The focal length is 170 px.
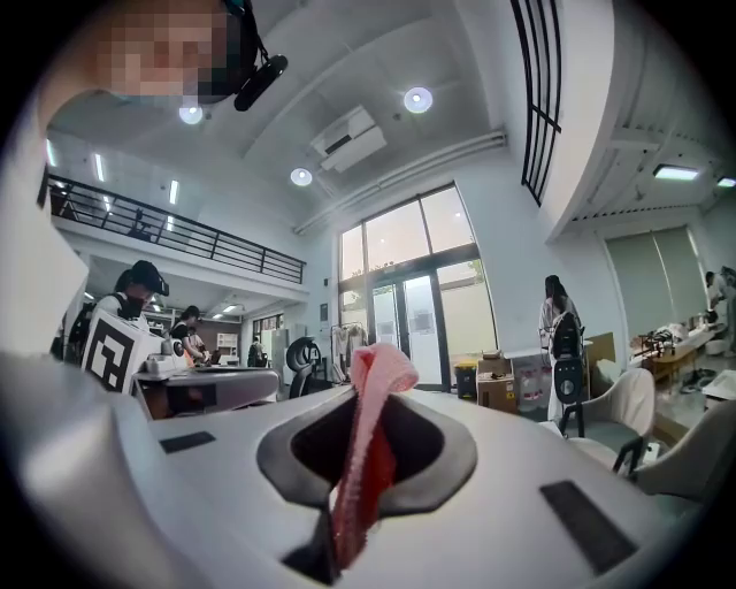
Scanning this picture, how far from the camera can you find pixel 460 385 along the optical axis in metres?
2.584

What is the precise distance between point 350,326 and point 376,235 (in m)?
2.496

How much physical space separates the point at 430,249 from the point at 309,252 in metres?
3.751

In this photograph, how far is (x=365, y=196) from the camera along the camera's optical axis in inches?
164.23

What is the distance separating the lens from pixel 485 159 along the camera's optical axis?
2860 mm

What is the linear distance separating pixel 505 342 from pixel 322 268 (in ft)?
15.335

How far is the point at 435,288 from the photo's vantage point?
3440mm

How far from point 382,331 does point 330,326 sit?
1.350m

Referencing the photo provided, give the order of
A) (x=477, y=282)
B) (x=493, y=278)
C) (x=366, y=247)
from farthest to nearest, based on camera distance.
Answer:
(x=366, y=247), (x=477, y=282), (x=493, y=278)

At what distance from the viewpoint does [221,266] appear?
301.1 cm

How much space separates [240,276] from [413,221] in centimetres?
431.3

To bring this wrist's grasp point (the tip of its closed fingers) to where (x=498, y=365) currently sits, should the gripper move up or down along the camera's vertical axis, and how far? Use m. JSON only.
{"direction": "down", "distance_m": 0.899}

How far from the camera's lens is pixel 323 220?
15.969 feet

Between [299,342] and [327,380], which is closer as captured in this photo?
[299,342]

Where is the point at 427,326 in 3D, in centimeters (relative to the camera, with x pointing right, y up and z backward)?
(112.0, -55.6, -341.2)

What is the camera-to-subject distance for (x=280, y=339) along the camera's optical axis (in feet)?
15.924

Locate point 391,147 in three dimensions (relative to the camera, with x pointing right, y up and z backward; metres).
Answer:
(0.516, 4.004, -3.731)

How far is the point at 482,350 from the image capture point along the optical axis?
2639 millimetres

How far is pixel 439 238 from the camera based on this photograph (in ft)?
11.723

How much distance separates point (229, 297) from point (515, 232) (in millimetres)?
7194

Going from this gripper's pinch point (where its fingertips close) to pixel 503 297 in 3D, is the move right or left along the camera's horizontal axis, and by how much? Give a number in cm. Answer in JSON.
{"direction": "right", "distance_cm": 221.6}

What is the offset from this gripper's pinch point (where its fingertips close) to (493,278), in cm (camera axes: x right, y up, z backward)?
(212.6, 39.9, -254.4)

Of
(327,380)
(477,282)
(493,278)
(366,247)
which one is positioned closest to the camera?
(493,278)

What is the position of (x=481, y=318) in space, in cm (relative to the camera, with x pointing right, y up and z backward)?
(201.3, -35.6, -288.7)

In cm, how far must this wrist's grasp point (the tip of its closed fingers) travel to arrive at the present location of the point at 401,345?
368.9

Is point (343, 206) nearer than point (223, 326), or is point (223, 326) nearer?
point (343, 206)
